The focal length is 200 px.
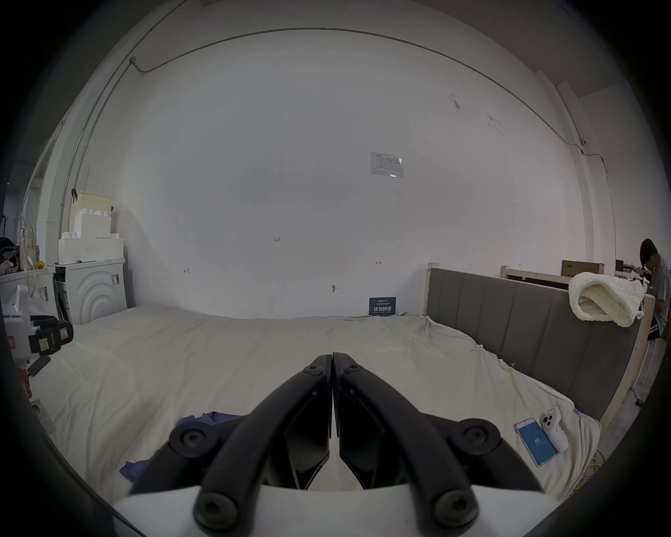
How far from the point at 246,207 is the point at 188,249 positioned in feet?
1.611

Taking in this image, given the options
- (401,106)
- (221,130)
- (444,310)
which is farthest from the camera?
(401,106)

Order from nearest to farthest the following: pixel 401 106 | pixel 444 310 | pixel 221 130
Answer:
pixel 444 310
pixel 221 130
pixel 401 106

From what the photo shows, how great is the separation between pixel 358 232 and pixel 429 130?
99.2cm

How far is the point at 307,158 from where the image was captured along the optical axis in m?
1.098

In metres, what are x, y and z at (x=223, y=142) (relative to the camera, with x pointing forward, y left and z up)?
(1.026, 0.761, 0.858)

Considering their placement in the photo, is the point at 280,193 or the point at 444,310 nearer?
the point at 444,310

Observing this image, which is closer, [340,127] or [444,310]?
[444,310]

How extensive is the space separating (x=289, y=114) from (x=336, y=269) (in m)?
1.093

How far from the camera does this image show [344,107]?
108.0 centimetres

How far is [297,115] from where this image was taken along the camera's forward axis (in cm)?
105.8

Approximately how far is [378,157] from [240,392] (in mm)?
1386

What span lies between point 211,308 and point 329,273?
80.4cm

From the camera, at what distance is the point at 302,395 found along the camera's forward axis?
65 mm

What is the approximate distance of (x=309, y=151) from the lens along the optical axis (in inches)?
43.09

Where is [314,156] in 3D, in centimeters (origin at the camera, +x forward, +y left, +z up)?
(110.2, 13.2, 69.4)

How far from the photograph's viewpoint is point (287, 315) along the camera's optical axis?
116.8cm

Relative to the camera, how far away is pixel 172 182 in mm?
1009

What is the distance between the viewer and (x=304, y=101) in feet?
3.446

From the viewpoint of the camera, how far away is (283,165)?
3.569ft

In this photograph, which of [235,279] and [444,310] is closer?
[444,310]

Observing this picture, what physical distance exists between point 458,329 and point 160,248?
1.887m

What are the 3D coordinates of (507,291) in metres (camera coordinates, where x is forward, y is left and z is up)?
(0.535, -0.614, -0.080)
